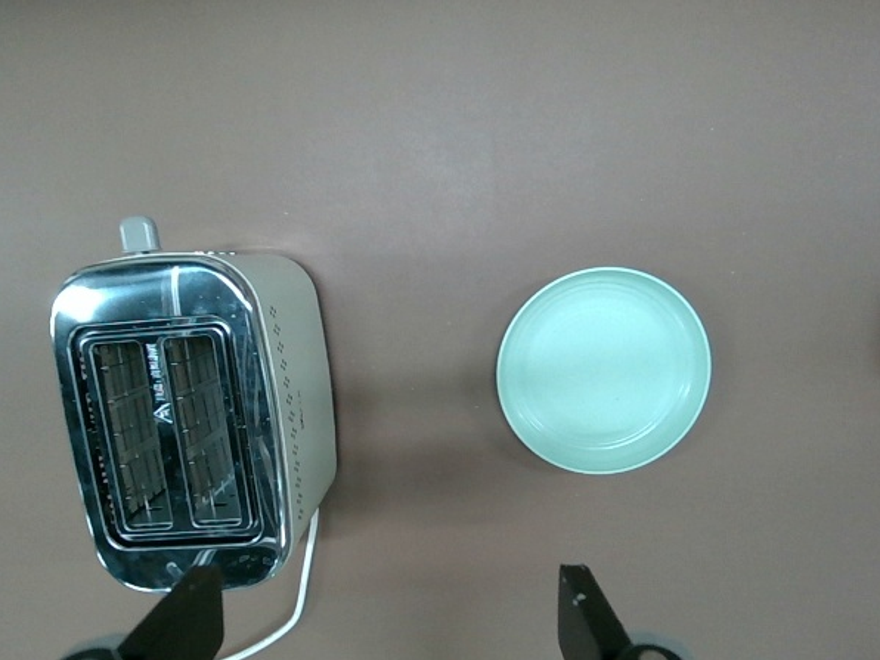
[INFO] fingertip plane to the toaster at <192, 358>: 25 cm.
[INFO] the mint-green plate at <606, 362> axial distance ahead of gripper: 39 cm.
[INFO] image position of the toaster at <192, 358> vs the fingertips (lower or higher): Higher.
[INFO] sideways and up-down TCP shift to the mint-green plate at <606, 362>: Right 18 cm and up 3 cm.
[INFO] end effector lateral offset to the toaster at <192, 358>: Left 16 cm.
